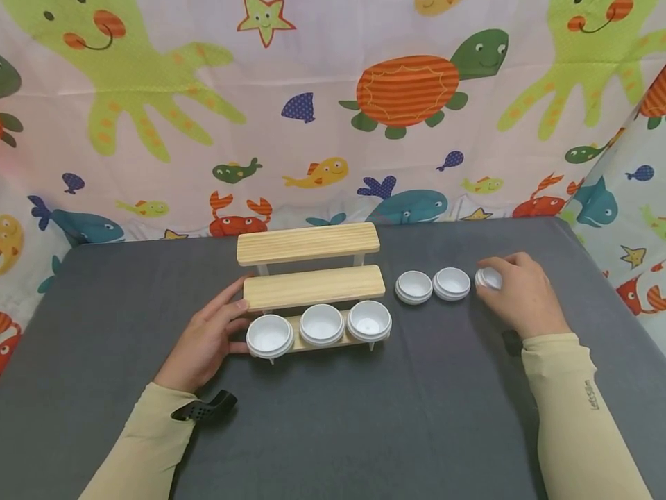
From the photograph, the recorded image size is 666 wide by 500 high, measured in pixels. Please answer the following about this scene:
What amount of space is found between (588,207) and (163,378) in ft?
2.874

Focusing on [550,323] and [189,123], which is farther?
[189,123]

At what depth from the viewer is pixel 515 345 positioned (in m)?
0.470

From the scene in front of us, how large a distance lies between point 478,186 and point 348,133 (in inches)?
11.08

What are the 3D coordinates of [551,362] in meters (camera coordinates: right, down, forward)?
(0.255, 0.145, 0.382)

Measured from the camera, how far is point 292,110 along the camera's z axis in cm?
48.0

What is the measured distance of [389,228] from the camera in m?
0.718

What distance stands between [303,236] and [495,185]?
0.400 meters

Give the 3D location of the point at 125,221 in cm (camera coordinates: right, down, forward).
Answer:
(-39.0, -5.9, 64.8)

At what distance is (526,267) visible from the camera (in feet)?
1.522

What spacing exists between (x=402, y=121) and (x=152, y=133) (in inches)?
14.69

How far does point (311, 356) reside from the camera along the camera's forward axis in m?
0.518

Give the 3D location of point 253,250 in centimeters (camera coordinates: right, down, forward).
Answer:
(-11.0, 0.1, 47.3)

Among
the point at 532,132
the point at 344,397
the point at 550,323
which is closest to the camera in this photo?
the point at 550,323

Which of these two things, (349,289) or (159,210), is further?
(159,210)

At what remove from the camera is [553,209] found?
69.8 cm

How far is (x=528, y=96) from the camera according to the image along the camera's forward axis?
1.613 ft

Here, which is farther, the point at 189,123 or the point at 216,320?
the point at 189,123

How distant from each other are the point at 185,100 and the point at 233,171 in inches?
5.32

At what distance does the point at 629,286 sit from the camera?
23.08 inches

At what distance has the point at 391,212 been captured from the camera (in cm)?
68.0

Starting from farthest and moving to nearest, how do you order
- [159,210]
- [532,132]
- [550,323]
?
1. [159,210]
2. [532,132]
3. [550,323]

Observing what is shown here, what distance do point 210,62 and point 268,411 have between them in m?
0.516
